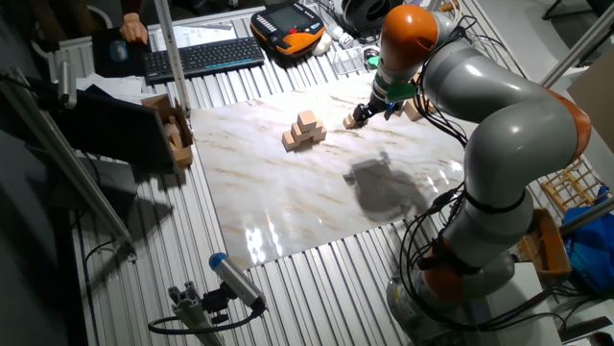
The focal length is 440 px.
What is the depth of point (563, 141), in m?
0.701
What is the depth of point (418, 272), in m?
1.001
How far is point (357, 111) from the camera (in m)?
1.253
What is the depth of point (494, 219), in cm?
81.9
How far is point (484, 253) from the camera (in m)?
0.880
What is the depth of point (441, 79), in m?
0.853
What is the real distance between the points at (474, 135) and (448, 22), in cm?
37.8
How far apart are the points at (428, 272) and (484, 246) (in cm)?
15.1
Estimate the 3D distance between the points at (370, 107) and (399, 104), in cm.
9.8
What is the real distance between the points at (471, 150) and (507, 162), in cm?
6.4
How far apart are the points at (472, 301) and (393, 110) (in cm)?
59.1
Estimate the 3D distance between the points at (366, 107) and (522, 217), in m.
0.556
